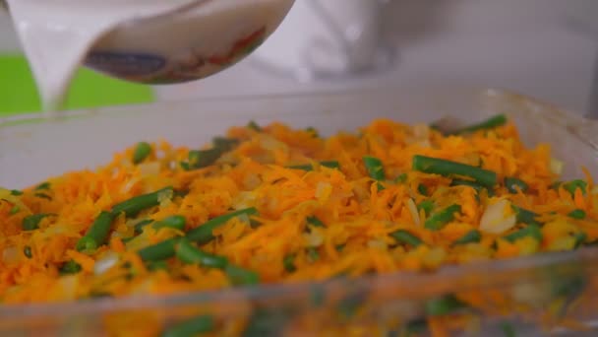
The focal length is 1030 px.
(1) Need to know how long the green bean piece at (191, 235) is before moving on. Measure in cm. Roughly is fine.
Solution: I'd guess 4 cm.
